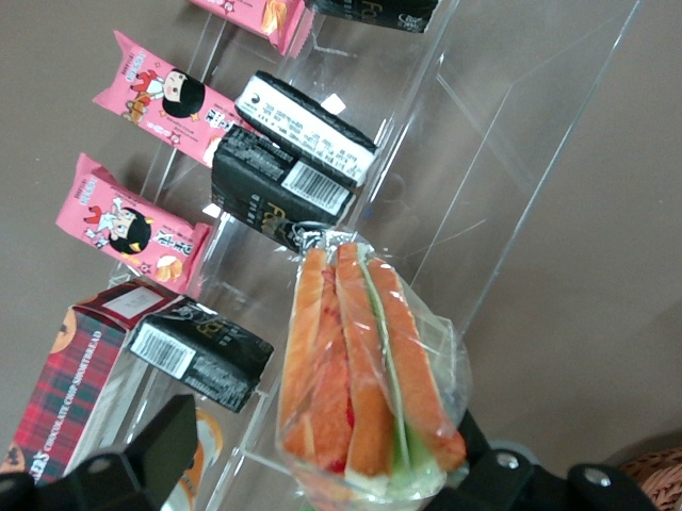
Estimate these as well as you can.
1. how far is the sandwich located at (362, 373) away from the gripper tips
0.037m, roughly.
